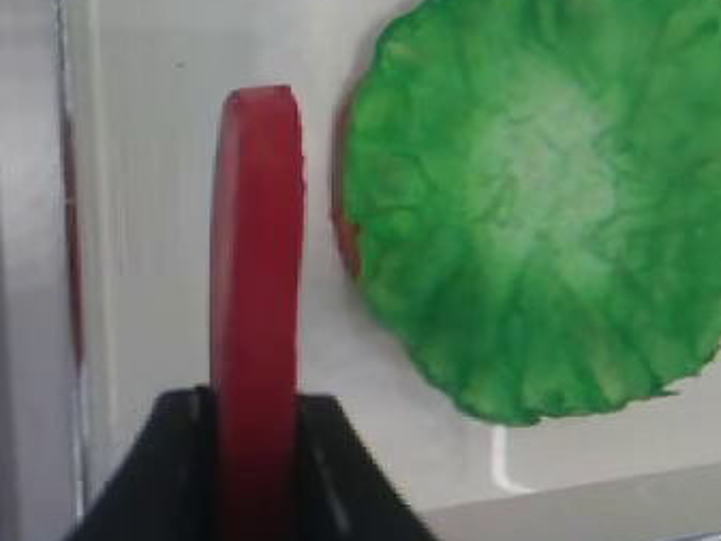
Q1. Next: the red tomato slice at (257, 244) or the point at (685, 116), which is closer to the camera?
A1. The red tomato slice at (257, 244).

Q2. Give me the depth of the point at (45, 35).
A2. 232 millimeters.

Q3. Calculate the distance from the red tomato slice at (257, 244) to the point at (268, 368).
A3. 13 millimeters.

Q4. depth check: the point at (31, 39) vs the point at (501, 501), which is farther
A4. The point at (501, 501).

Q5. Is the point at (268, 368) less than 200 millimeters from the camera?
A5. Yes.

Q6. depth of the point at (578, 105)
A6. 263 millimeters.

Q7. I'd like the distance from the camera to the point at (486, 197).
A7. 258 millimeters.

